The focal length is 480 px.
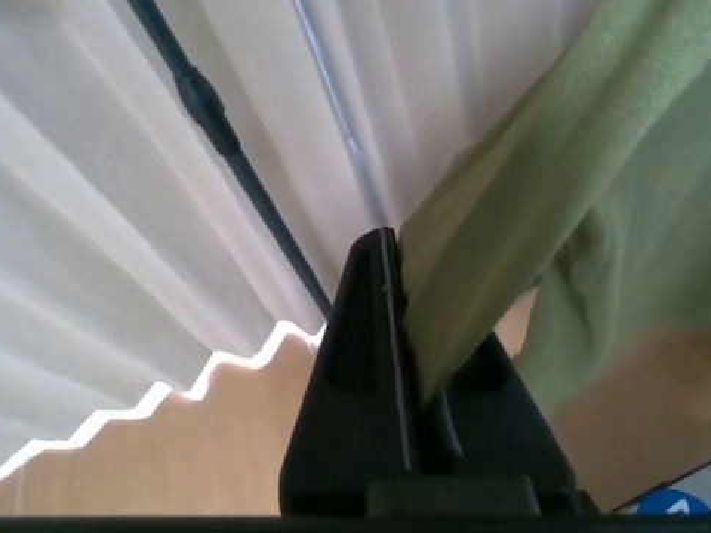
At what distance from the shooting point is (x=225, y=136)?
1.560 feet

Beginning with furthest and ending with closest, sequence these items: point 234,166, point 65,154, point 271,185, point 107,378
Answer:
point 107,378 > point 271,185 > point 65,154 > point 234,166

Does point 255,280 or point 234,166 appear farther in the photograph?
point 255,280

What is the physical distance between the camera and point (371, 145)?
31.32 inches

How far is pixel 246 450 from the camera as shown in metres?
1.097

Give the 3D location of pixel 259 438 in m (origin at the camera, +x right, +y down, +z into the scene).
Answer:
(-0.218, 0.391, 1.104)

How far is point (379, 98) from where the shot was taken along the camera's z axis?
756 millimetres

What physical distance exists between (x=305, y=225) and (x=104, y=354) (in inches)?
20.19

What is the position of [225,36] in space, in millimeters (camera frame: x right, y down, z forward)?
(-171, -305, 639)

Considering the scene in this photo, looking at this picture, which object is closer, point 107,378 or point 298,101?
point 298,101

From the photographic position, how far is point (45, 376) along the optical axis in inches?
39.95

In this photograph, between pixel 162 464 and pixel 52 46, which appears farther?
pixel 162 464

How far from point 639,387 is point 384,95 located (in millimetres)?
751

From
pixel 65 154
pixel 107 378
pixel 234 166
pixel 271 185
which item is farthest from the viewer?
pixel 107 378

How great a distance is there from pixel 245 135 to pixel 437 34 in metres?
0.331

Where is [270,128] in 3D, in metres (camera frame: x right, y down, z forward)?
(-0.135, -0.220, 0.766)

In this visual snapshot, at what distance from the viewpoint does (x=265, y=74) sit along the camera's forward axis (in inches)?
26.91

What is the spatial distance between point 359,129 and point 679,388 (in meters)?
0.794

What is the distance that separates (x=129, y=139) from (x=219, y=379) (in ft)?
2.267

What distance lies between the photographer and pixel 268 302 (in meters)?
1.132

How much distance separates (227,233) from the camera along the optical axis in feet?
3.014

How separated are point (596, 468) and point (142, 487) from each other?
97.0 cm

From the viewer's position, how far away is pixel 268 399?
115.1 cm
